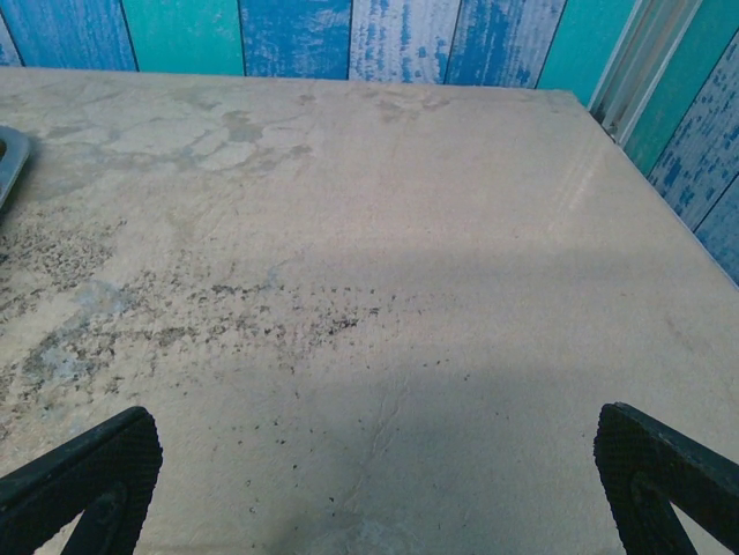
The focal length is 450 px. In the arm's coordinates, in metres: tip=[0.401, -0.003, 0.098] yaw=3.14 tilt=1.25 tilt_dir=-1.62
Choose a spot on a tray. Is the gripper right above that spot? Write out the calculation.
Tray: pixel (6, 156)
Spot straight below the gripper: (350, 543)
Offset right in the image ≈ -0.223 m
Offset up in the image ≈ 0.205 m
Image right, in the arm's axes = (cos(yaw), sin(yaw)) = (cos(3.14), sin(3.14)) = (-1.000, 0.002)
Image up, in the arm's axes = (-sin(yaw), cos(yaw)) = (-0.002, -1.000)
Move = offset right * image right + offset up * image up = -0.223 * (-1.000, 0.002) + 0.205 * (-0.002, -1.000) = (0.223, -0.205) m
New position = tip + move = (0.401, -0.003) + (0.223, -0.205) = (0.624, -0.208) m
Distance to move = sqrt(0.223^2 + (-0.205)^2) = 0.303 m
Lined up (within 0.02 m)? 0.303 >= 0.02, so no
